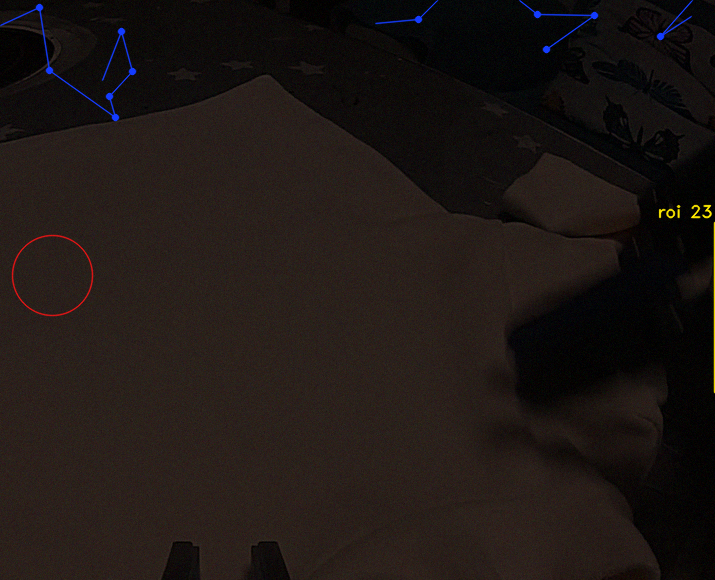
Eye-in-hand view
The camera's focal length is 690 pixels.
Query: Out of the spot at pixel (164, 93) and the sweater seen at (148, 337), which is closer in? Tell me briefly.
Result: The closer one is the sweater seen at (148, 337).
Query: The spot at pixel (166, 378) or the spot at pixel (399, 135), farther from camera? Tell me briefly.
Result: The spot at pixel (399, 135) is deeper.
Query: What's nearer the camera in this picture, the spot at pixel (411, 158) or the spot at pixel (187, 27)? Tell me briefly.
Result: That's the spot at pixel (411, 158).
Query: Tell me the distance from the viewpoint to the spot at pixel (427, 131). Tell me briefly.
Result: Roughly 42.3 centimetres from the viewpoint.
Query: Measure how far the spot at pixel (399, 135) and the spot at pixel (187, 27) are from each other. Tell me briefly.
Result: The distance is about 25.9 centimetres.
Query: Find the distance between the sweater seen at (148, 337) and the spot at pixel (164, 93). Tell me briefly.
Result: 25.0 centimetres or so.
